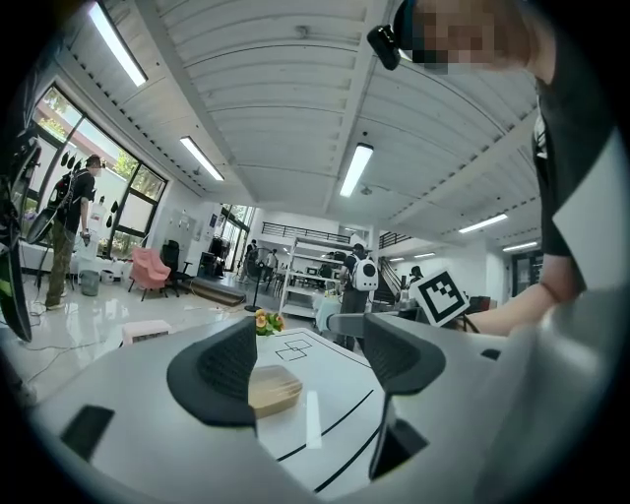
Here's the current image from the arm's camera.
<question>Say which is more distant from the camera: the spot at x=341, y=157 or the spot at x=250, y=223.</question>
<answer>The spot at x=250, y=223.</answer>
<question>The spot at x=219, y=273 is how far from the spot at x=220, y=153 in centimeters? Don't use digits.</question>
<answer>Three hundred forty-nine centimetres.</answer>
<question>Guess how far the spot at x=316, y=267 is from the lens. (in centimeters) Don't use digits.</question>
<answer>Three hundred forty-three centimetres.</answer>
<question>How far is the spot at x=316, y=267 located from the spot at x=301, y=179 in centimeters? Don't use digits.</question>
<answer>One hundred ninety-four centimetres.</answer>
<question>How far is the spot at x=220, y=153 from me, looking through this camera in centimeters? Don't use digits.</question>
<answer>One hundred ninety-eight centimetres.</answer>
